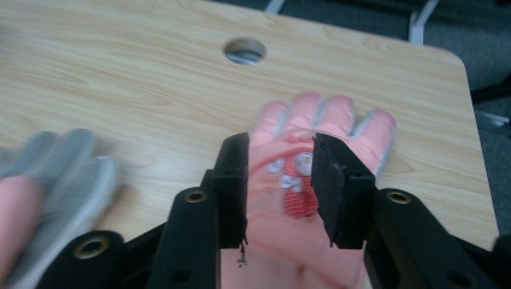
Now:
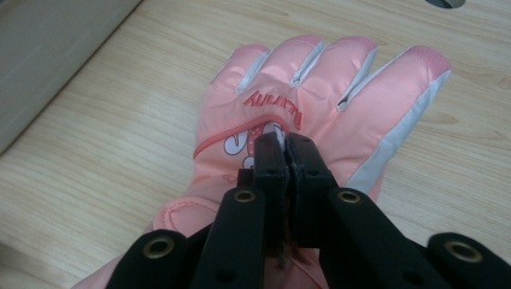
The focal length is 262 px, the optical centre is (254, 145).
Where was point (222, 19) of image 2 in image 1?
[13, 91]
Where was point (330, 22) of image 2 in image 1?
[124, 86]
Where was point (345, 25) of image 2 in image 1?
[137, 88]
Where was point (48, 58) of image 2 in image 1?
out of view
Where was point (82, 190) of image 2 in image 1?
out of view
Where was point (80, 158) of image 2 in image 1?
out of view
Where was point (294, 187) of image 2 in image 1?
on the gripper
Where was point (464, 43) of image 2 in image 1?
[249, 97]
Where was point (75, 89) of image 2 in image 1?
out of view
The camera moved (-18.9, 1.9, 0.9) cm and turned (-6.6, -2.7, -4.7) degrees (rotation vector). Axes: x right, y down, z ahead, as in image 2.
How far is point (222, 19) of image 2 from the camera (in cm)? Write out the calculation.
In image 1: (13, 91)
Lens distortion: small
Without the rotation = (13, 91) rotated by (6.6, 2.7, 4.7) degrees = (33, 42)
Disparity in x = 33 - 222 = -189 px
Pixels from centre = 33 - 254 = -221 px
Depth = (focal length * move right - pixels from centre * move ahead) / disparity = (262 * (-18.9) - (-221) * 0.9) / (-189) = (-4951.8 - (-198.9)) / (-189) = -4752.9 / (-189) = 25.1 cm
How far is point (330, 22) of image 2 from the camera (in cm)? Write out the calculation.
In image 1: (124, 86)
Lens distortion: small
Without the rotation = (124, 86) rotated by (6.6, 2.7, 4.7) degrees = (141, 45)
Disparity in x = 141 - 330 = -189 px
Pixels from centre = 141 - 254 = -113 px
Depth = (focal length * move right - pixels from centre * move ahead) / disparity = (262 * (-18.9) - (-113) * 0.9) / (-189) = (-4951.8 - (-101.7)) / (-189) = -4850.1 / (-189) = 25.7 cm
